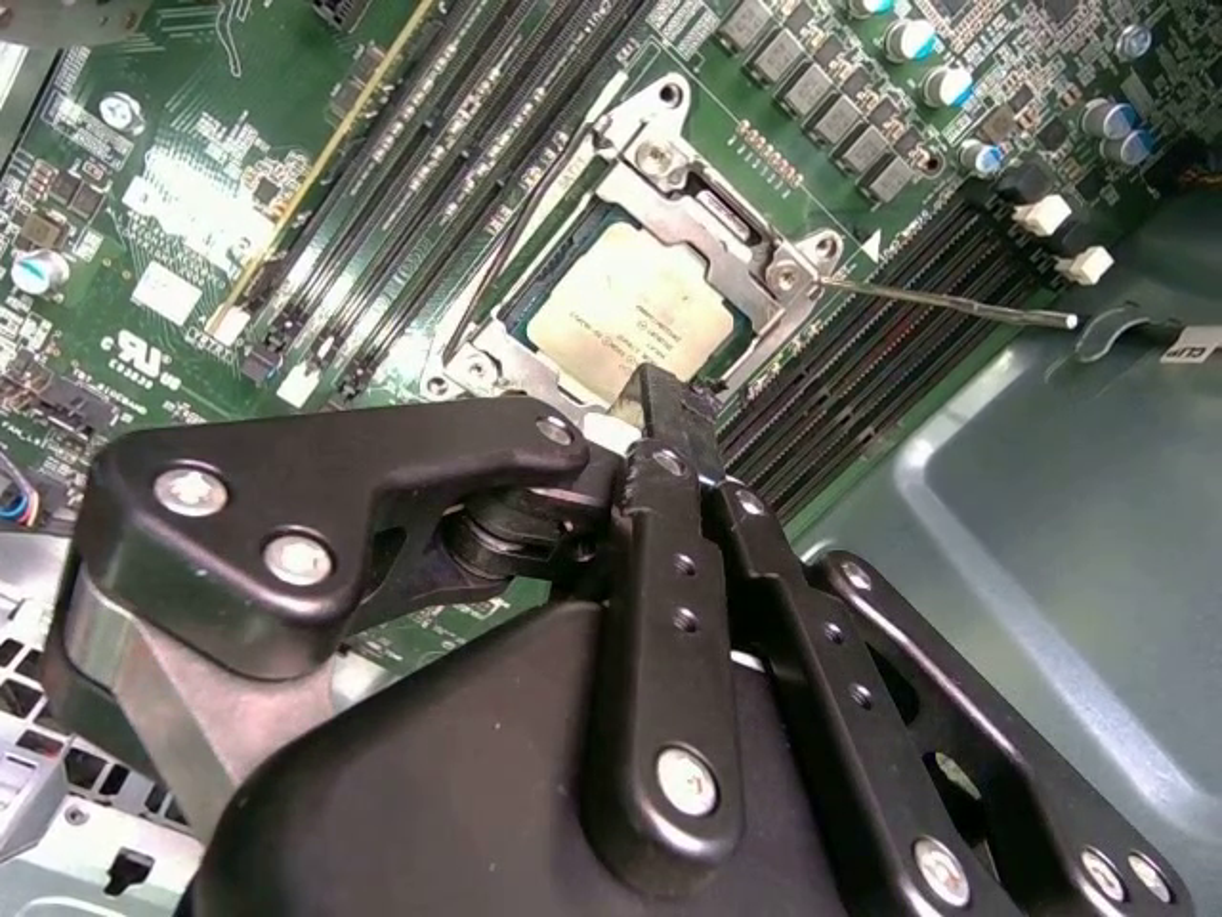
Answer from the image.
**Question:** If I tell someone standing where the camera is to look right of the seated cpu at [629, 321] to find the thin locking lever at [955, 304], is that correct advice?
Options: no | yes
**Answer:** yes

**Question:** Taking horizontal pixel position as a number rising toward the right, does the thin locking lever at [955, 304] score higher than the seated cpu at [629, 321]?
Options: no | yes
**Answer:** yes

